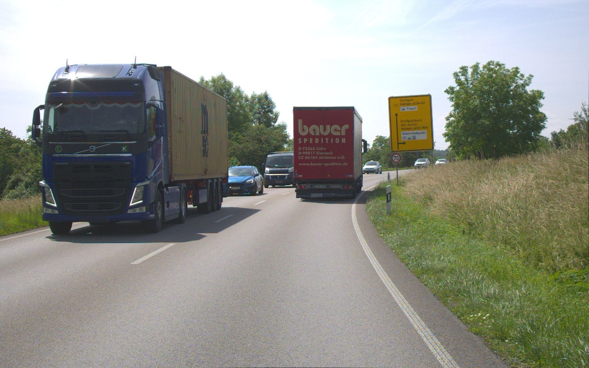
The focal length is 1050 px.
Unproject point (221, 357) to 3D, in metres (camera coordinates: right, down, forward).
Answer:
(-0.56, 1.39, 8.31)

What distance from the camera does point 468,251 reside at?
17.2 meters

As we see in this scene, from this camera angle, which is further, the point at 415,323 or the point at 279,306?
the point at 279,306

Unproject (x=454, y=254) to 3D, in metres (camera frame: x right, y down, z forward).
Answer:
(2.57, 1.18, 16.70)

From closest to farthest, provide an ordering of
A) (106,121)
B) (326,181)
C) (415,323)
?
(415,323)
(106,121)
(326,181)

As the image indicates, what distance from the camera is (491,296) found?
11309 mm

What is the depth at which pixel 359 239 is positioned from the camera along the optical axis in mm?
21844

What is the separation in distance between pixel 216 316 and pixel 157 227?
15.1 meters

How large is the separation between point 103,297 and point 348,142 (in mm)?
31392

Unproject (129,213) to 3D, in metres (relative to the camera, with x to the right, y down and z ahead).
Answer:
(-3.69, 0.75, 23.80)

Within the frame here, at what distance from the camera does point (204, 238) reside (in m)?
22.0

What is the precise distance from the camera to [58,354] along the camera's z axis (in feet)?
27.9

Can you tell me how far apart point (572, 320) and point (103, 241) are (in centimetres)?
1321

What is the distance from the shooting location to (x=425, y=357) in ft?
27.9

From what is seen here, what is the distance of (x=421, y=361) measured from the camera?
823 cm

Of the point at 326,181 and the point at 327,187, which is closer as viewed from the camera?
the point at 327,187

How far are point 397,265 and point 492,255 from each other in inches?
73.5

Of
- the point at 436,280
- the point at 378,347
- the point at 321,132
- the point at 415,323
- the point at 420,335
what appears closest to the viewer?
the point at 378,347

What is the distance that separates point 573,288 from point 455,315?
6.18ft

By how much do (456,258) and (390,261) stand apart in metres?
1.78

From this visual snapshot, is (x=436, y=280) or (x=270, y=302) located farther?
(x=436, y=280)

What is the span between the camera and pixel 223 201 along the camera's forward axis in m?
34.8

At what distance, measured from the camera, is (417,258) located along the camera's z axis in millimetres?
16906
